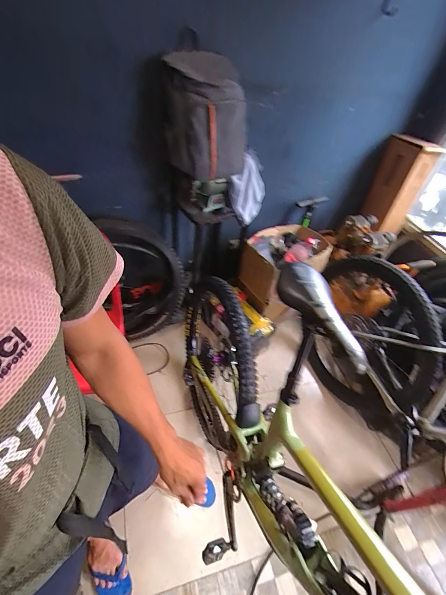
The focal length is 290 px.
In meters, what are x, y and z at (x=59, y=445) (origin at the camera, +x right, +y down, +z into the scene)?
(-0.176, 0.159, 0.315)

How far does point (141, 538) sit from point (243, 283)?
3.925 ft

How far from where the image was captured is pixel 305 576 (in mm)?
629

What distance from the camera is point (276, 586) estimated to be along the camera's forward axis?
1.03 m

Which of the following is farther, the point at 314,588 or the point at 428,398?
the point at 428,398

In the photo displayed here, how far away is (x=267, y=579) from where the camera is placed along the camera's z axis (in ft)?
3.40

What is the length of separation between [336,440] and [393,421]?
0.924 feet

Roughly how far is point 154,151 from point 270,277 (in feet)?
2.47

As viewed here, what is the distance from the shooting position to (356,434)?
4.649 feet

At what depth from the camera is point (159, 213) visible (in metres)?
1.51

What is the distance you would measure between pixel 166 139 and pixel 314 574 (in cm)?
134.6

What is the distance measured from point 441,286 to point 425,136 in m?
0.77

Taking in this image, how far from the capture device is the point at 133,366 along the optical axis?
465mm

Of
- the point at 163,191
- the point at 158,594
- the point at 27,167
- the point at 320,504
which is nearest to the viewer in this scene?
the point at 27,167

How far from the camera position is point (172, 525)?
1.12 m

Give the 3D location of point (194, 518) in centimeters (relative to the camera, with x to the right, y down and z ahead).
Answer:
(-11.0, 85.6, 113.7)

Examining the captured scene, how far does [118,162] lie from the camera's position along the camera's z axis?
4.530ft

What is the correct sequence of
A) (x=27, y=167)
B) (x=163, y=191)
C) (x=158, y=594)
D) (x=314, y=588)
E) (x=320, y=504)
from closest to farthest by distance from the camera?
(x=27, y=167) < (x=314, y=588) < (x=158, y=594) < (x=320, y=504) < (x=163, y=191)

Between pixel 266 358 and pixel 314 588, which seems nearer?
pixel 314 588

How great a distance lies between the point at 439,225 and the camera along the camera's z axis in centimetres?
212.0

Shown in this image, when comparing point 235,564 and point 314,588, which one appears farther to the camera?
point 235,564

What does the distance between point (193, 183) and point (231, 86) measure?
1.132 feet

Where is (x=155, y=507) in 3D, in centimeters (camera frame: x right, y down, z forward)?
(-26.6, 82.7, 115.4)
